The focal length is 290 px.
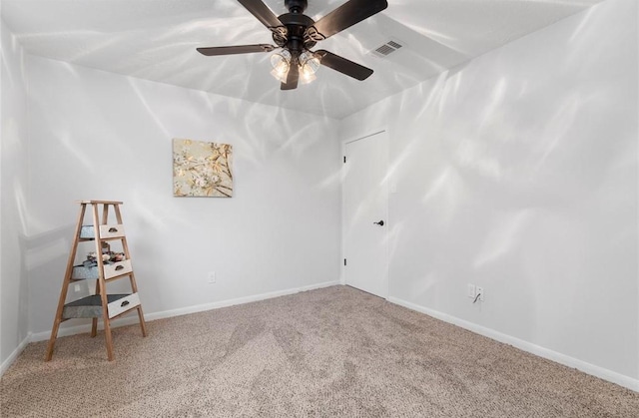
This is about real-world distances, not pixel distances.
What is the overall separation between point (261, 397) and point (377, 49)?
2517 millimetres

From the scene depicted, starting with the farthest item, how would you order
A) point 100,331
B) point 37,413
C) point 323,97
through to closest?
point 323,97, point 100,331, point 37,413

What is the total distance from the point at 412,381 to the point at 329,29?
2090 mm

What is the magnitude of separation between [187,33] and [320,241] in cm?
265

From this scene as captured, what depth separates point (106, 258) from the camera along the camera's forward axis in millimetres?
2201

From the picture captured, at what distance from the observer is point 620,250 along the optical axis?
172cm

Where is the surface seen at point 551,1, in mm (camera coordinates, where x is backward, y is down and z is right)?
(-1759, -1278, 1428)

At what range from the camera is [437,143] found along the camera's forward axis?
9.00ft

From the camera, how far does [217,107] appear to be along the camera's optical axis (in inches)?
122

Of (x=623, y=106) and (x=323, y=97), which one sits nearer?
(x=623, y=106)

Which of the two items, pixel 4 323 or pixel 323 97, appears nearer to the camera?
pixel 4 323

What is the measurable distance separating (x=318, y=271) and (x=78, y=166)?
2737 mm

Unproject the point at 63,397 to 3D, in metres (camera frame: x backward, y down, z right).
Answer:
(-1.62, 1.07, -1.45)

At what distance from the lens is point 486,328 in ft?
7.75

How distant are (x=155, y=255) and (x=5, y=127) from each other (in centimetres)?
143

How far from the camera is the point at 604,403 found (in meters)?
1.56

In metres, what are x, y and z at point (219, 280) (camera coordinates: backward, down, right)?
(-3.12, 0.78, -1.09)

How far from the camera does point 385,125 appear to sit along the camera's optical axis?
330 cm

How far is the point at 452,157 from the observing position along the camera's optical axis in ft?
8.58

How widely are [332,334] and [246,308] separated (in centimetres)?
110

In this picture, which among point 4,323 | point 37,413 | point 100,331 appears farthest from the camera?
point 100,331

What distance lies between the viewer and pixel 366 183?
3.59m

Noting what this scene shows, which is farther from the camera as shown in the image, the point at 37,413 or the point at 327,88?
the point at 327,88
